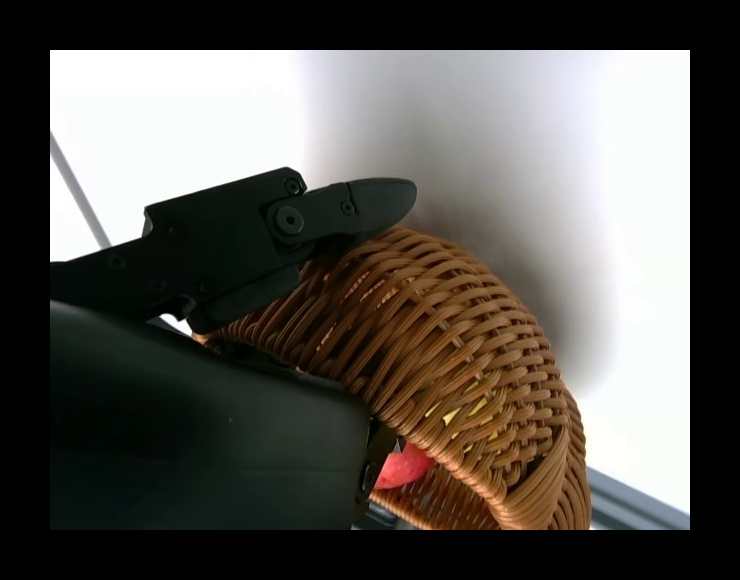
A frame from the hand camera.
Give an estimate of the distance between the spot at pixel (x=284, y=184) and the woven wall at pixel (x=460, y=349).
The straight-line distance between the spot at pixel (x=284, y=184) and the woven wall at pixel (x=460, y=349) is 6.5 cm.
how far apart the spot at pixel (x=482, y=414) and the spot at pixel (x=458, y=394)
The spot at pixel (x=458, y=394) lies at a distance from the spot at pixel (x=482, y=414) of about 1.0 cm.
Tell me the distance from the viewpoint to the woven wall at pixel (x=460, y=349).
The distance from the camera to the woven wall at pixel (x=460, y=349) comes out to 11.2 cm.
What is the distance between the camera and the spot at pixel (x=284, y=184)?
The picture puts the spot at pixel (x=284, y=184) at a depth of 9.0 cm.
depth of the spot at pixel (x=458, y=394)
In this image, the depth of the spot at pixel (x=458, y=394) is roughly 11.0 cm.
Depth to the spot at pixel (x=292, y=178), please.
The depth of the spot at pixel (x=292, y=178) is 9.2 cm.
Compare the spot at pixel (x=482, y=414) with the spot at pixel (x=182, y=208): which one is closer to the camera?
Weighing the spot at pixel (x=482, y=414) against the spot at pixel (x=182, y=208) for camera distance, the nearer is the spot at pixel (x=182, y=208).
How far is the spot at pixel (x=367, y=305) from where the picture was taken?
The range from the camera to the spot at pixel (x=367, y=305) is 11.2 cm.
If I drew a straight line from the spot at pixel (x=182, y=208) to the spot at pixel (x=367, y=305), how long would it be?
The spot at pixel (x=182, y=208) and the spot at pixel (x=367, y=305) sit about 5.4 cm from each other.
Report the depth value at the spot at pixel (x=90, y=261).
The picture puts the spot at pixel (x=90, y=261) at a depth of 6.7 cm.
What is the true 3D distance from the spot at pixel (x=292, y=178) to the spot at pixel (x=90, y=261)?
The segment joining the spot at pixel (x=292, y=178) and the spot at pixel (x=90, y=261) has a length of 4.4 cm.
